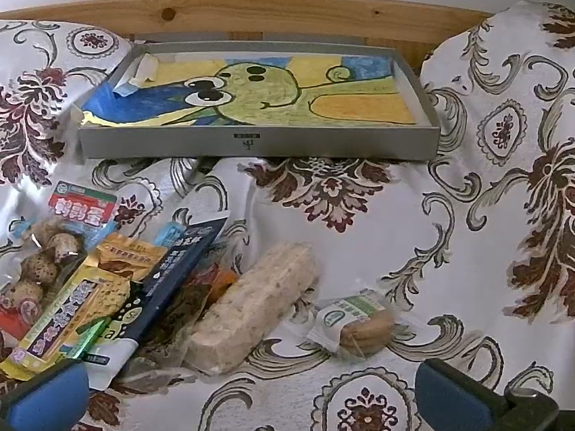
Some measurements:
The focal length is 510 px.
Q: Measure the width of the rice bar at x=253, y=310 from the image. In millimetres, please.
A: 42
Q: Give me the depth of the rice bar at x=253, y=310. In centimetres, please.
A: 33.0
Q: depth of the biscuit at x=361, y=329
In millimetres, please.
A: 307
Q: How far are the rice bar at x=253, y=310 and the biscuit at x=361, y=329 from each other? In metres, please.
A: 0.071
